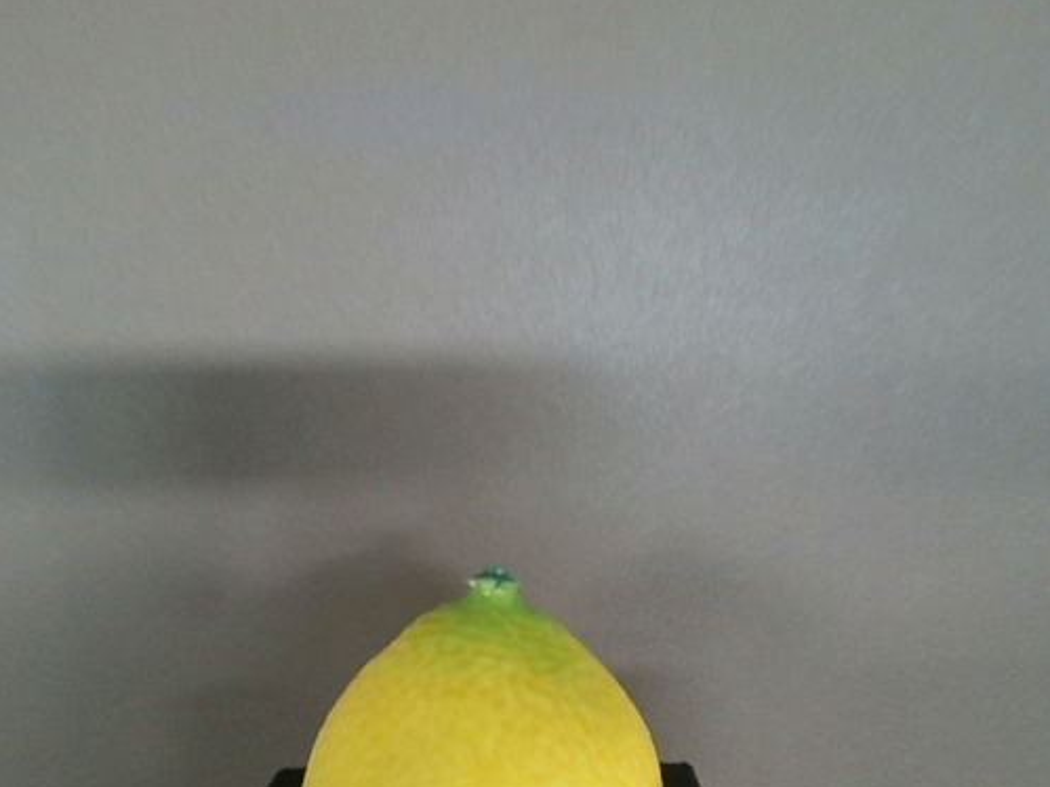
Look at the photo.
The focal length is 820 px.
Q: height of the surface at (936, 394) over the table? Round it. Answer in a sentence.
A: Relative to the table, the height of the surface at (936, 394) is 0 cm.
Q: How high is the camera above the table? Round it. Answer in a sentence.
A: The camera is 20 cm above the table.
